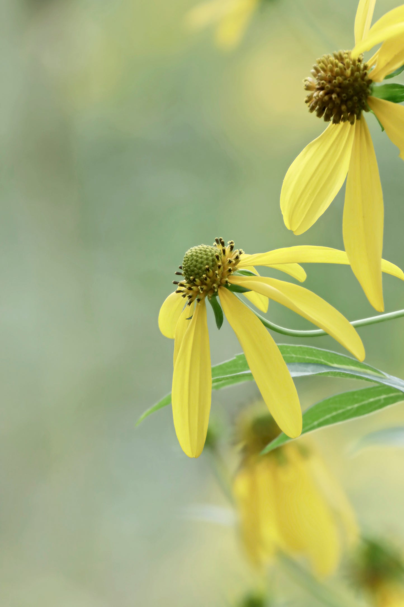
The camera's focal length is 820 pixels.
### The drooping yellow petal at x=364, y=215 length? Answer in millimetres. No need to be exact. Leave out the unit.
36

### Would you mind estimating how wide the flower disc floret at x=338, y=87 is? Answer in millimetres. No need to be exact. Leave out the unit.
16

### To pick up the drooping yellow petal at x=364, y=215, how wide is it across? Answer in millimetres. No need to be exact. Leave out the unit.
7

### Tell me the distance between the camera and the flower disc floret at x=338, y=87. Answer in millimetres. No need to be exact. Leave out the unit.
172

